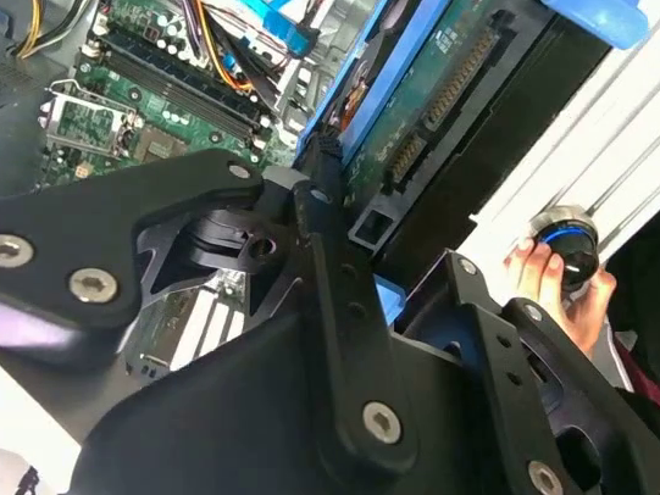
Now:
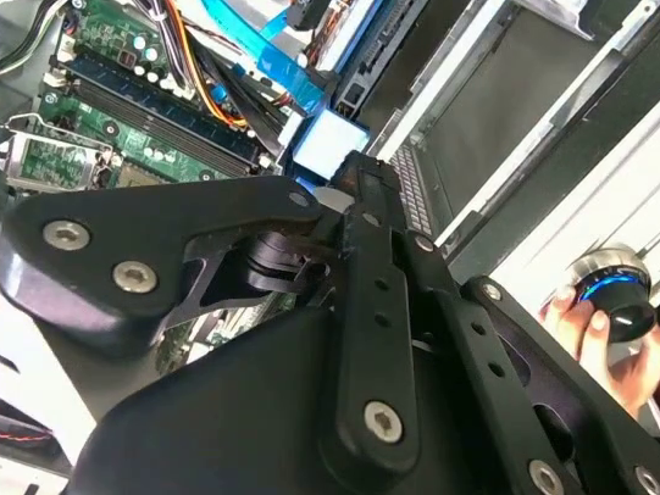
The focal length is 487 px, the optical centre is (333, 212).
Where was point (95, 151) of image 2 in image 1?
[121, 114]
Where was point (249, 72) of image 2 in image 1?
[253, 44]
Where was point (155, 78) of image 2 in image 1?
[174, 51]
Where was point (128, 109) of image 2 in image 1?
[151, 77]
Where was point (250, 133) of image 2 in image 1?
[253, 98]
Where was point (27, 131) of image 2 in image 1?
[66, 94]
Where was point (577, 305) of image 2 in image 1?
[536, 250]
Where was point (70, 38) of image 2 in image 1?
[103, 16]
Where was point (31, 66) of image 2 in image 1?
[68, 41]
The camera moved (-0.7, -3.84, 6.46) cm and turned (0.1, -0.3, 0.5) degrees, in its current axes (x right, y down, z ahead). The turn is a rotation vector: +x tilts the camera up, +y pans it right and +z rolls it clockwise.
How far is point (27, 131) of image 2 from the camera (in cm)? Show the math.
In image 1: (66, 94)
Lens distortion: small
With the camera's turn undone = (66, 94) rotated by (-0.1, 0.3, -0.5) degrees = (68, 98)
Shift in x = 68 - 27 = 41 px
Pixels from centre = 68 - 333 = -265 px
Depth = (focal length * move right - pixels from centre * move ahead) / shift = (487 * (-0.7) - (-265) * 6.46) / 41 = (-340.9 - (-1711.9)) / 41 = 1371 / 41 = 33.4 cm
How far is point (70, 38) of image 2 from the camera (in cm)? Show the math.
In image 1: (103, 16)
Lens distortion: small
With the camera's turn undone = (103, 16) rotated by (-0.1, 0.3, -0.5) degrees = (105, 19)
Shift in x = 105 - 70 = 35 px
Pixels from centre = 105 - 333 = -228 px
Depth = (focal length * move right - pixels from centre * move ahead) / shift = (487 * (-0.7) - (-228) * 6.46) / 35 = (-340.9 - (-1472.88)) / 35 = 1131.98 / 35 = 32.3 cm
